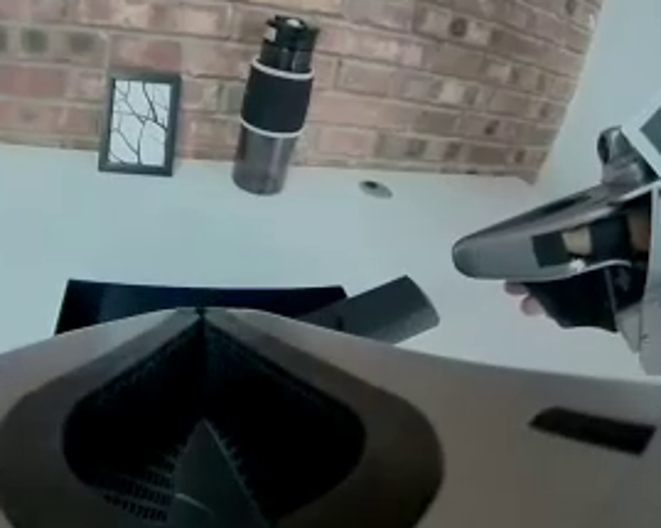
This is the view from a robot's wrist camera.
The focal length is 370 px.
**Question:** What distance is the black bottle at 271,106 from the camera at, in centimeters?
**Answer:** 43.8 centimetres

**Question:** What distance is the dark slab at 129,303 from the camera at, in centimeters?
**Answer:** 27.8 centimetres

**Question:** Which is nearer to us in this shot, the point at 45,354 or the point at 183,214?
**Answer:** the point at 45,354

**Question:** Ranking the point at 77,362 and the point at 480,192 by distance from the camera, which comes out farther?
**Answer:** the point at 480,192

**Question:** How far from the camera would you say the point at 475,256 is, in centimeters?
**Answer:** 24.3 centimetres

